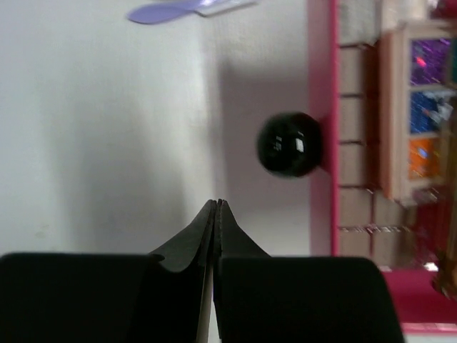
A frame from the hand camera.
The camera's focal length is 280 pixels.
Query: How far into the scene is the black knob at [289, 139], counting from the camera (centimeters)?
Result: 12 centimeters
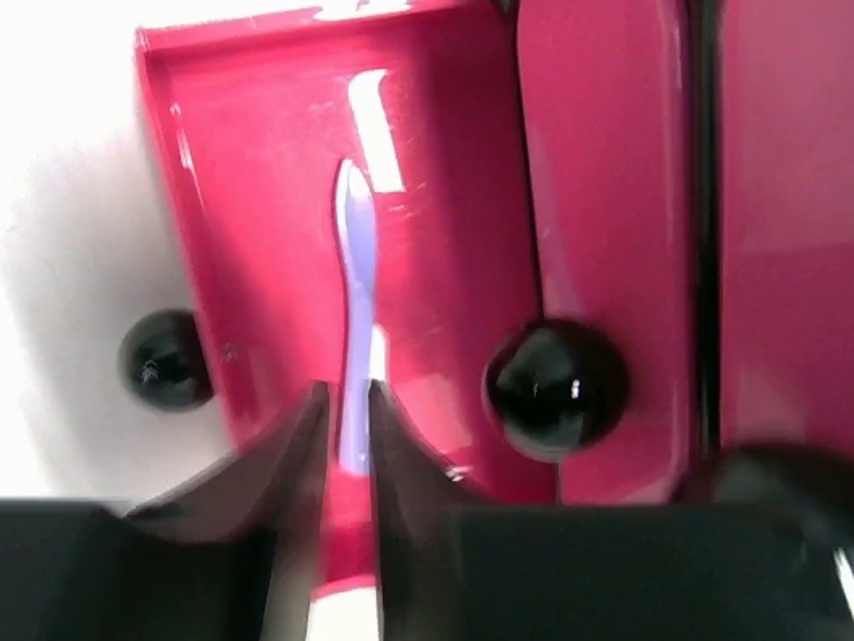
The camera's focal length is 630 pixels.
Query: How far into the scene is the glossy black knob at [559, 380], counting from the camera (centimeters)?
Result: 13 centimeters
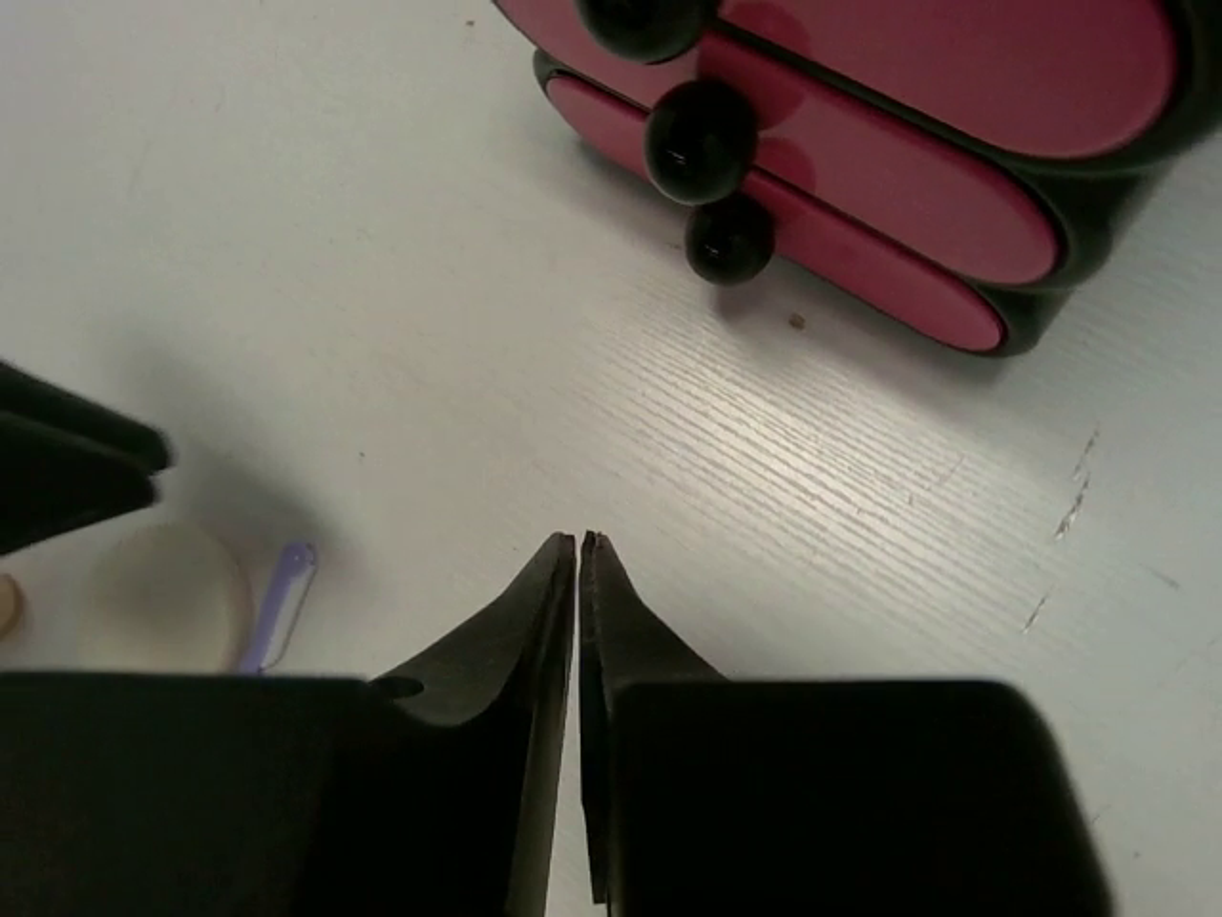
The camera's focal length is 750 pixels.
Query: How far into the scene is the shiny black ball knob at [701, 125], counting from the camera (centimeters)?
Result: 19 centimeters
